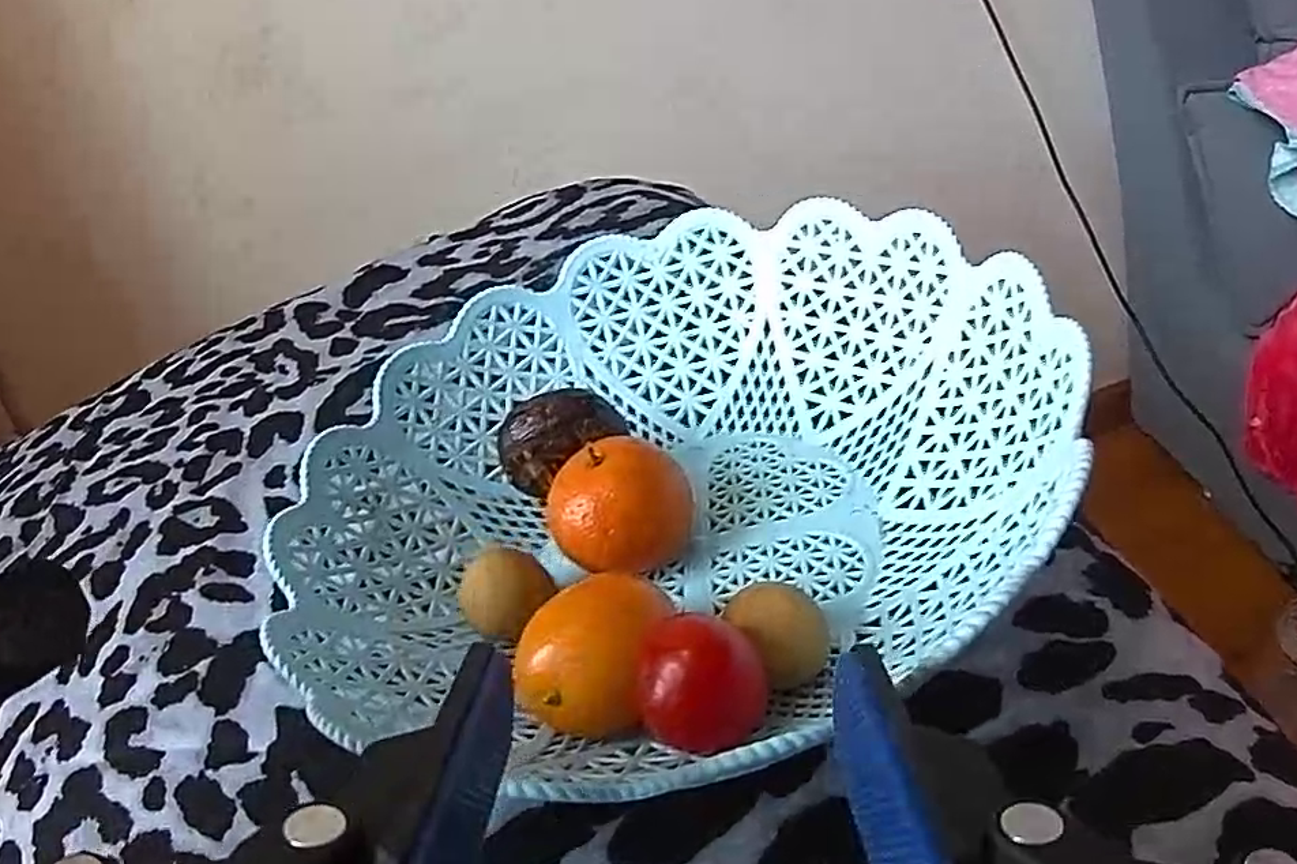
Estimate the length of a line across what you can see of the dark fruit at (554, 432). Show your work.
Physical size: about 3.7 cm
Edge pixels: (504, 474), (599, 396)
Size in pixels = sqrt((599 - 504)^2 + (474 - 396)^2) = 123 px
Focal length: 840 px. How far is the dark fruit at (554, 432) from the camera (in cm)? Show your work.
Depth = focal length * physical size / size in pixels = 840 * 3.7 / 123 = 25.3 cm
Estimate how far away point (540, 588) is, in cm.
22.0
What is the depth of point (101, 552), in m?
0.338
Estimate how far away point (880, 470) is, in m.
0.241
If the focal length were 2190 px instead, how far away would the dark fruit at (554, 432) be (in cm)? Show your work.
Depth = focal length * physical size / size in pixels = 2190 * 3.7 / 123 = 65.9 cm
